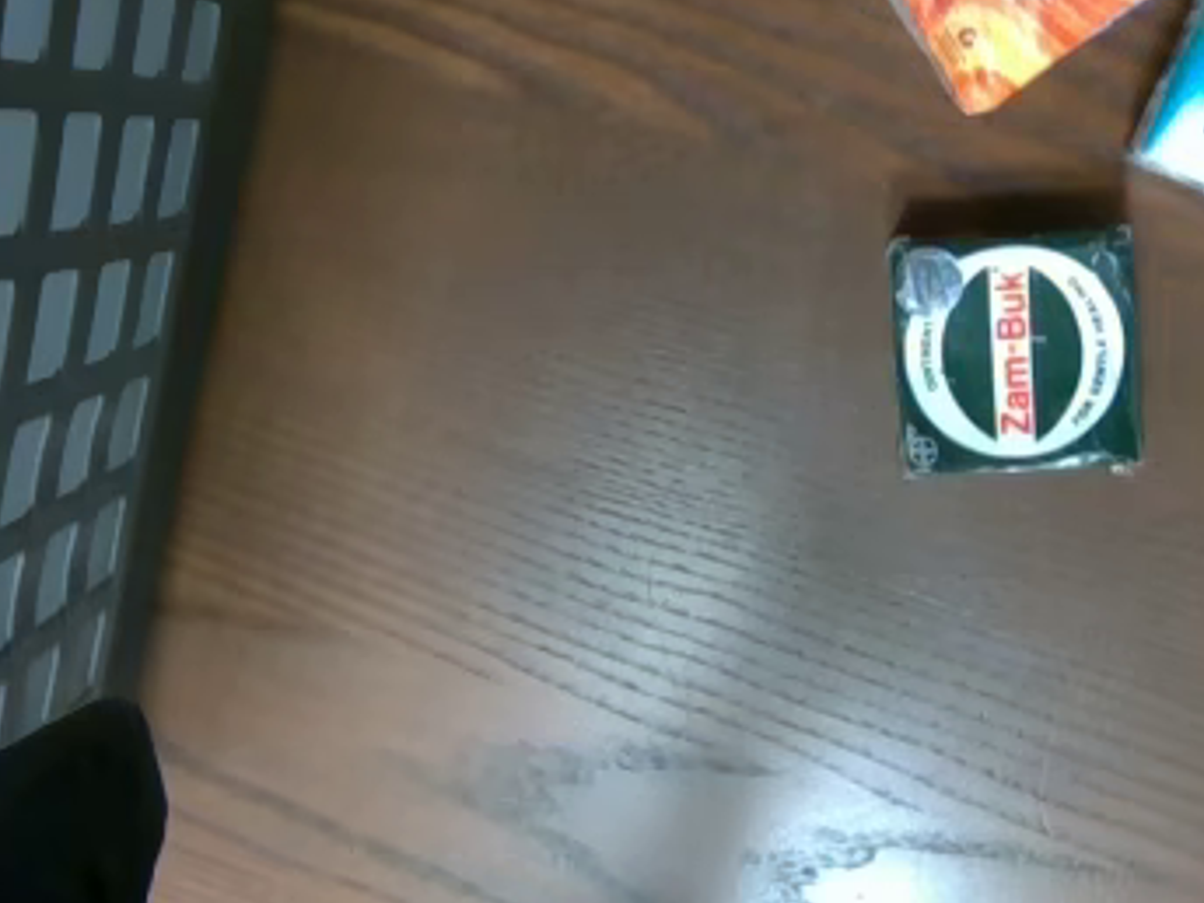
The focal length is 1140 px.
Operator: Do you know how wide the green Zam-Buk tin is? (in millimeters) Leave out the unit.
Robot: 60
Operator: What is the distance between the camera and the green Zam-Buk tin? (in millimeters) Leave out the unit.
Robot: 293
